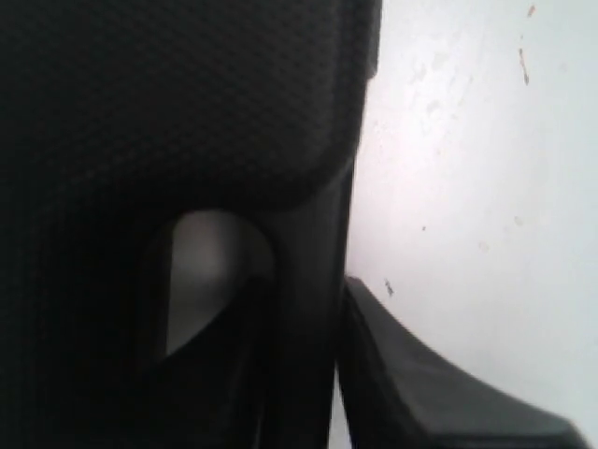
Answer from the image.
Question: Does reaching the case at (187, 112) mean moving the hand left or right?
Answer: Left.

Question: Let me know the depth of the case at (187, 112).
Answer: 6.7 centimeters.

